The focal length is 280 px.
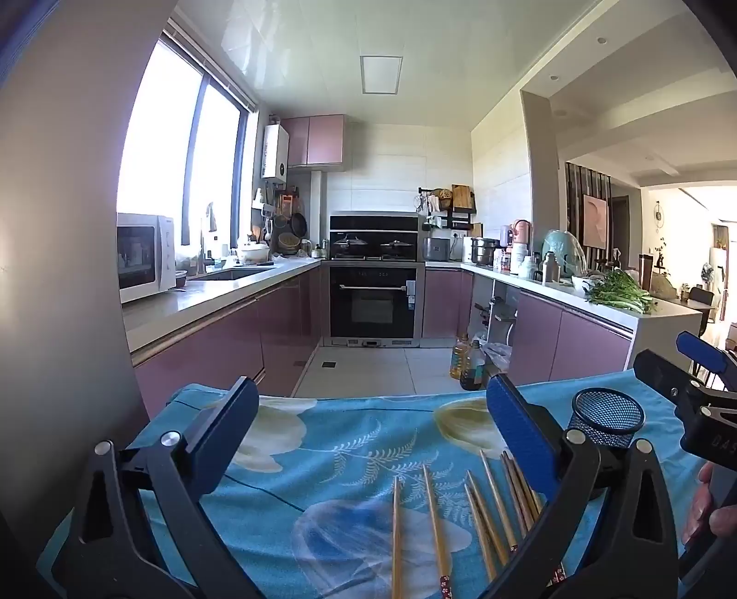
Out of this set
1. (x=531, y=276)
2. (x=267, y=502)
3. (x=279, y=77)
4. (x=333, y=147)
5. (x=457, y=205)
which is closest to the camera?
(x=267, y=502)

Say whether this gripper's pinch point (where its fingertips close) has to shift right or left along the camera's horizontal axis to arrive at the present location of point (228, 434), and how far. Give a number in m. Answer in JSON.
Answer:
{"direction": "left", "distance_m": 0.045}

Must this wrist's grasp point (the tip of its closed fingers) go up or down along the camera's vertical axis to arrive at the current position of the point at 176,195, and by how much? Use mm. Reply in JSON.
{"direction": "up", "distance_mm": 651}

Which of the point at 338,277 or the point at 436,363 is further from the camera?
the point at 338,277

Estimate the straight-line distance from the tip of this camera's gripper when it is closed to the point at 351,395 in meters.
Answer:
1.76

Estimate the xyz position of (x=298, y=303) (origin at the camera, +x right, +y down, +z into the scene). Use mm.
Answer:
(-484, 38, 1856)

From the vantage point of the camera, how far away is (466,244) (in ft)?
8.21

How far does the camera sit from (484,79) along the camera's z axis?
159.7 cm

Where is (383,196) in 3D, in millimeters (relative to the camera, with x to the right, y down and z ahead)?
(136, -1078, 2896)

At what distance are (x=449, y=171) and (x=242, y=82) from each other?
7.534 ft

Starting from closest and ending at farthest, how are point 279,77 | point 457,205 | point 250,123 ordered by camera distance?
1. point 279,77
2. point 250,123
3. point 457,205

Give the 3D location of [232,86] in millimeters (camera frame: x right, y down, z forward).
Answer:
(-1057, -1610, 1523)

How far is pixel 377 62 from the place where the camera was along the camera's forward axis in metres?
1.53

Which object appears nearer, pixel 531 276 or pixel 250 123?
pixel 531 276

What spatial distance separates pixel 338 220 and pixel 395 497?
2805 mm

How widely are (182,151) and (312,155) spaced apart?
1492 mm

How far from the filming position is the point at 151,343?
464 mm

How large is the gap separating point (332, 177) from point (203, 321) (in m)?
2.56

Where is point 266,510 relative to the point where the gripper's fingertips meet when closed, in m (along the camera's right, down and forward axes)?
(-0.098, 0.164, 0.065)

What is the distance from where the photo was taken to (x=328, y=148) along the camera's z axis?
2.55 metres

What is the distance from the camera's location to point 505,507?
19.6 centimetres

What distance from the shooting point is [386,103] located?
2234 mm

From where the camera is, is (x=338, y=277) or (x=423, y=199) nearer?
(x=338, y=277)

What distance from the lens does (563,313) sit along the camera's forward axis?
3.212 ft

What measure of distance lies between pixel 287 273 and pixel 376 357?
120.5 cm

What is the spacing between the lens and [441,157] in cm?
282.2

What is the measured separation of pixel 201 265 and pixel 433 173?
249.9 cm
